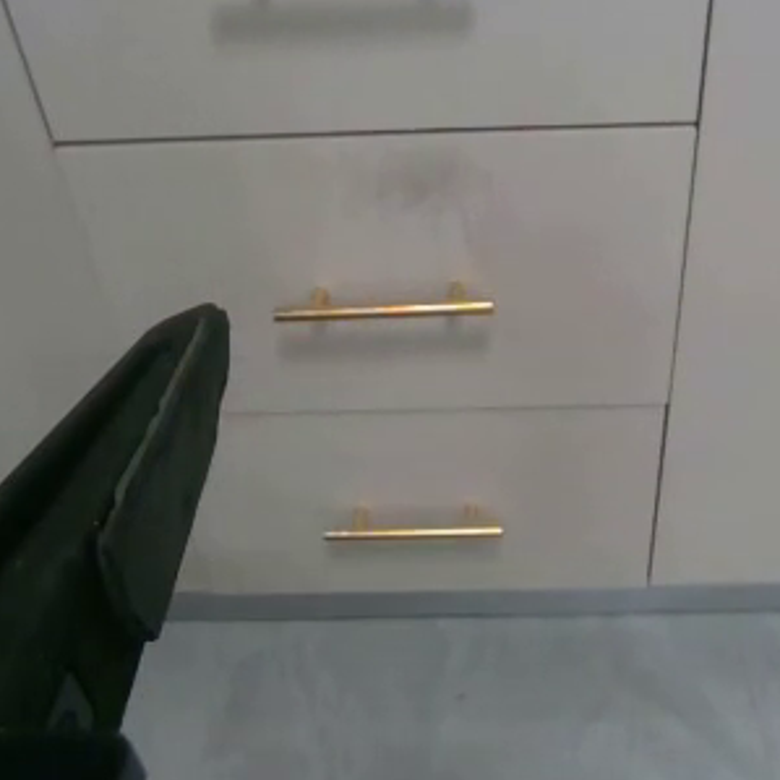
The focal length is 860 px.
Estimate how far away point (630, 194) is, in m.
0.56
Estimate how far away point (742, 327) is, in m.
0.63
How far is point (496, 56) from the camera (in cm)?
50.6
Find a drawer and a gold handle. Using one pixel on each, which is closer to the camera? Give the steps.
Drawer: pixel (541, 32), depth ≈ 49.7 cm
Gold handle: pixel (460, 306), depth ≈ 59.7 cm
Depths: 49.7 < 59.7
Answer: drawer
